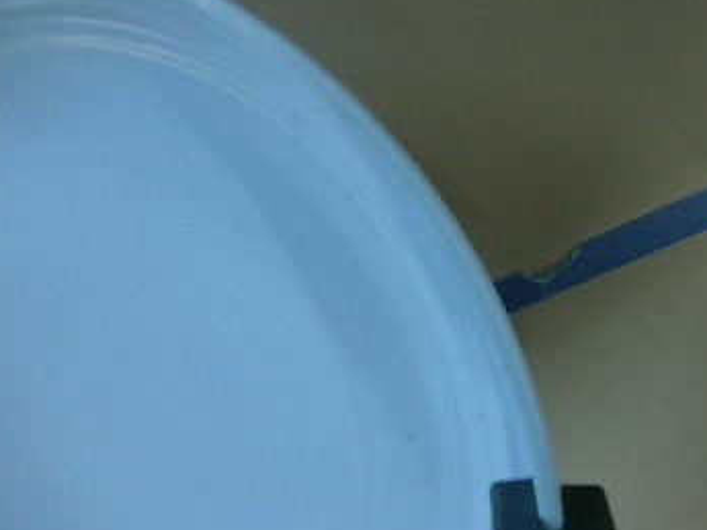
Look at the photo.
How far is the spot at pixel (253, 127) from me, looking through this camera?
(1) 0.05 m
(2) 0.17 m
(3) 0.09 m
(2) 0.17 m
Can you tell how far the spot at pixel (339, 74) is from the camera?
(1) 0.16 m
(2) 0.23 m
(2) 0.23 m
Work out how far the spot at pixel (64, 29) is from the camera's viewpoint.
(1) 0.18 m
(2) 0.35 m
(1) 0.18 m
The spot at pixel (19, 170) to the spot at pixel (339, 74), how far?
(1) 0.13 m
(2) 0.05 m
(3) 0.08 m
(3) 0.08 m
Range to the spot at pixel (269, 479)?
(1) 0.19 m
(2) 0.39 m
(1) 0.19 m
Range to the spot at pixel (23, 449)?
(1) 0.21 m
(2) 0.44 m
(3) 0.30 m
(4) 0.63 m
(1) 0.21 m
Report the depth value at the spot at pixel (175, 379).
(1) 0.80 m
(2) 0.09 m
(3) 0.19 m
(4) 0.39 m
(3) 0.19 m
Give the depth of the spot at pixel (19, 170) relative to the camera.
(1) 0.11 m
(2) 0.19 m
(2) 0.19 m
